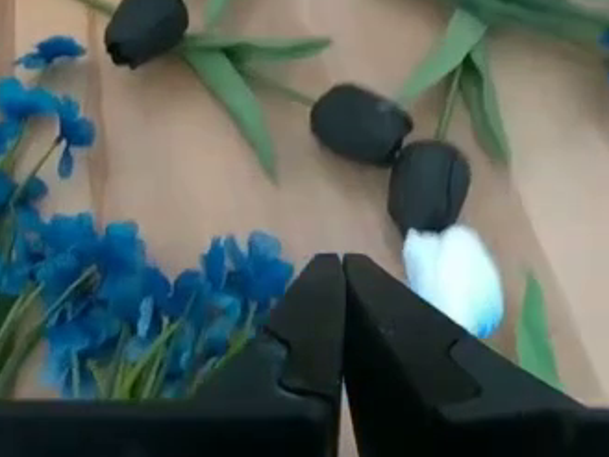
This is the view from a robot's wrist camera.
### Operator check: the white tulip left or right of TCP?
right

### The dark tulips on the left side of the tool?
Nope

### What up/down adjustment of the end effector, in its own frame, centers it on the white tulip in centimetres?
down 6.2

